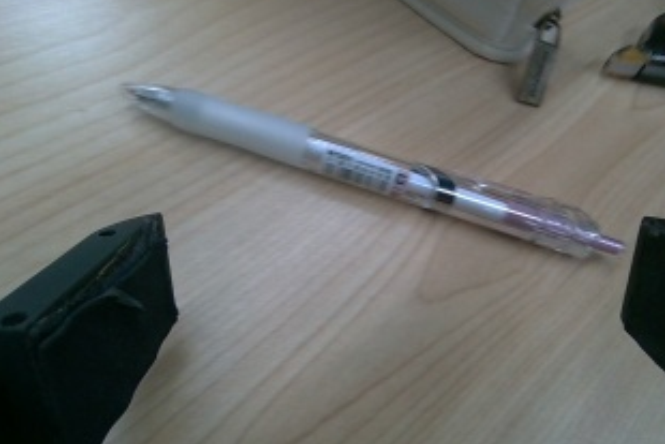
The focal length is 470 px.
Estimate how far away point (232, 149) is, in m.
0.133
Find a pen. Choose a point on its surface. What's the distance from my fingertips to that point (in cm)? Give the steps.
Where the fingertips would meet: pixel (391, 233), depth: about 11.2 cm
Pen: pixel (367, 168), depth: about 12.7 cm
Ahead = object depth - fingertip depth = 12.7 - 11.2 = 1.5 cm
Right of the fingertips: about -0.5 cm
Down from the fingertips: about -1.8 cm
Total distance = sqrt(ahead^2 + right^2 + down^2) = sqrt(1.5^2 + (-0.5)^2 + (-1.8)^2) = 2.4 cm
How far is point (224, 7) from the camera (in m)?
0.163
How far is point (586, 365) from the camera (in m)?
0.122
